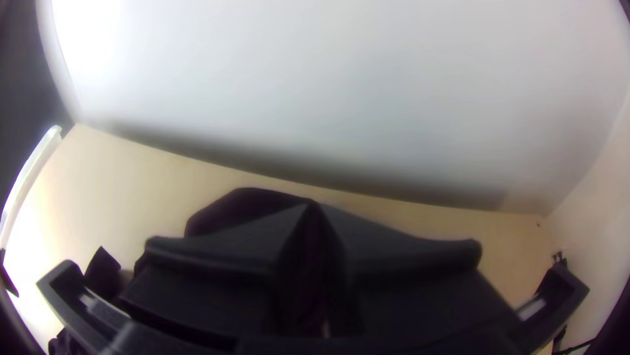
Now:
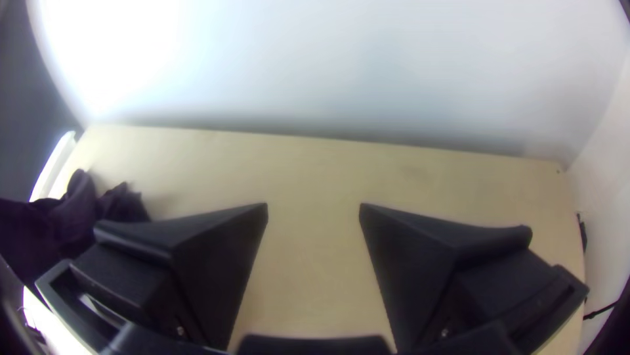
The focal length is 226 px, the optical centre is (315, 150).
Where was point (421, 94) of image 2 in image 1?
[403, 137]
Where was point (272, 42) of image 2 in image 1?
[252, 71]
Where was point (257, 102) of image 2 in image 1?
[235, 130]
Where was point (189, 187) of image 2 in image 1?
[159, 215]
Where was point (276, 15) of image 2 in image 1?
[257, 44]
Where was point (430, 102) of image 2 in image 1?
[412, 144]
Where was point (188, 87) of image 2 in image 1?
[170, 105]
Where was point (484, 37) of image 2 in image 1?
[477, 80]
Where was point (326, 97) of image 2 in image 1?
[304, 132]
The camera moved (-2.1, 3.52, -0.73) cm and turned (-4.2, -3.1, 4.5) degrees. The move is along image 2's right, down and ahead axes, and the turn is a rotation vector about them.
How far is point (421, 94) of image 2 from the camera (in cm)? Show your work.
Match in image 1: (403, 137)
Lens distortion: too large to triangulate
Depth by eye ≈ 34.2 cm
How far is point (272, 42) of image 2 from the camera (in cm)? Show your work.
Match in image 1: (252, 71)
Lens distortion: too large to triangulate
Depth by eye ≈ 32.5 cm
